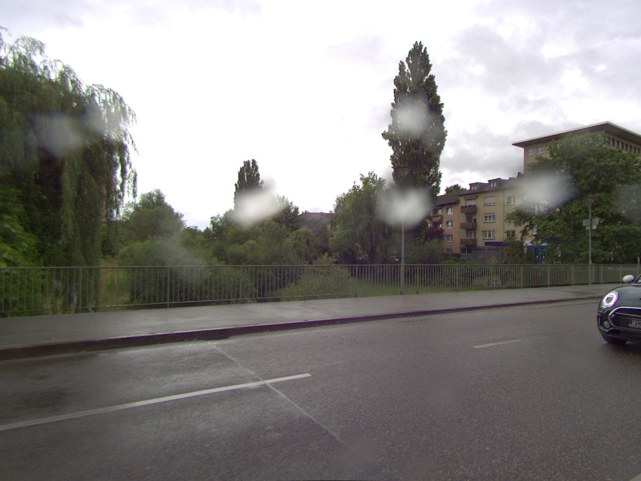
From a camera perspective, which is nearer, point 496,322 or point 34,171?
point 496,322

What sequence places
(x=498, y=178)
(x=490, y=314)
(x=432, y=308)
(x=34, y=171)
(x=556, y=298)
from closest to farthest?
(x=490, y=314) → (x=432, y=308) → (x=556, y=298) → (x=34, y=171) → (x=498, y=178)

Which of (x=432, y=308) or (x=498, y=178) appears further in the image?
(x=498, y=178)

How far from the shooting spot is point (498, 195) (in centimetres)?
6661

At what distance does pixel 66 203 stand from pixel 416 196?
54.0 metres

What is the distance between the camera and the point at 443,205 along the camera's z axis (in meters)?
78.5

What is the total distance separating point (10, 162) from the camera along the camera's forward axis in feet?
40.6

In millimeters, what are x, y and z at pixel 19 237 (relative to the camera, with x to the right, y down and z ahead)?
(-8395, -87, 11321)

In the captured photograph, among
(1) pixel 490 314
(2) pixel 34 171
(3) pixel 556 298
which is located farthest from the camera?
(2) pixel 34 171

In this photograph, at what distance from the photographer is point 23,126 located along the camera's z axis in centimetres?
1201

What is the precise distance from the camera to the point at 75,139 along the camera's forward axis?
1288 centimetres

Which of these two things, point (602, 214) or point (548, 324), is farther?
point (602, 214)

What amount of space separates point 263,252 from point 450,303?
4918 cm

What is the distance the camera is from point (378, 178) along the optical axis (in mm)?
71198

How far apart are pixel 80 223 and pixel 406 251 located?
177ft

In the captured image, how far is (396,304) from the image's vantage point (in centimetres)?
1038

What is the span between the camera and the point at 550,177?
128 feet

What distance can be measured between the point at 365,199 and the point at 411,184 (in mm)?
7860

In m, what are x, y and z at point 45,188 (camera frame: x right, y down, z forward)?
(-8.90, -1.61, 13.12)

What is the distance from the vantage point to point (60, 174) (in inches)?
473

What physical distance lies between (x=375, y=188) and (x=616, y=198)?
135 feet

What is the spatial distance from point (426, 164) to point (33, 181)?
184 feet

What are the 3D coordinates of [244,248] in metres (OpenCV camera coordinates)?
(-12.10, 1.23, 63.46)
